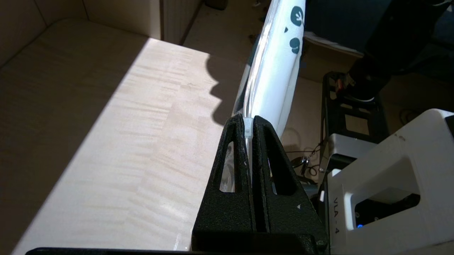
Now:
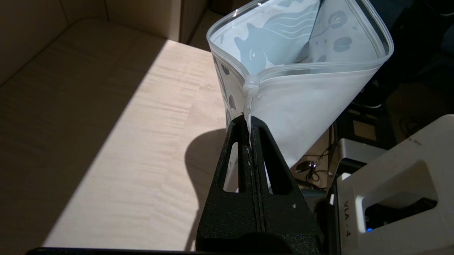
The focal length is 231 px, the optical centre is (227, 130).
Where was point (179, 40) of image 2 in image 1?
[161, 38]
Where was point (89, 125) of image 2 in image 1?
[65, 128]
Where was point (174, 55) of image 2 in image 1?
[155, 53]
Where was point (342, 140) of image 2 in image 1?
[333, 135]
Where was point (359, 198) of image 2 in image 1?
[348, 195]
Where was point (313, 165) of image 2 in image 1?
[305, 161]
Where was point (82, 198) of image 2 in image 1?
[55, 204]
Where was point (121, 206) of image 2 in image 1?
[95, 211]
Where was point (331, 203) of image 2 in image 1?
[321, 200]
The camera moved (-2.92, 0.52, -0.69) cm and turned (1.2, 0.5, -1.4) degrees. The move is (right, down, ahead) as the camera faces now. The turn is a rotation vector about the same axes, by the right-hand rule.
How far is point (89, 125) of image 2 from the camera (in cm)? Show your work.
In image 1: (65, 128)
Lens distortion: small
Without the rotation = (65, 128) rotated by (-1.2, -0.5, 1.4) degrees = (62, 129)
Disparity in x = 62 - 89 = -27 px
Pixels from centre = 62 - 227 = -165 px
Depth = (focal length * move right - pixels from centre * move ahead) / disparity = (231 * (-2.92) - (-165) * (-0.69)) / (-27) = (-674.52 - 113.85) / (-27) = -788.37 / (-27) = 29.2 cm
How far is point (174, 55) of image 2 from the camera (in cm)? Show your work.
In image 1: (155, 53)
Lens distortion: small
Without the rotation = (155, 53) rotated by (-1.2, -0.5, 1.4) degrees = (155, 56)
Disparity in x = 155 - 174 = -19 px
Pixels from centre = 155 - 227 = -72 px
Depth = (focal length * move right - pixels from centre * move ahead) / disparity = (231 * (-2.92) - (-72) * (-0.69)) / (-19) = (-674.52 - 49.68) / (-19) = -724.2 / (-19) = 38.1 cm
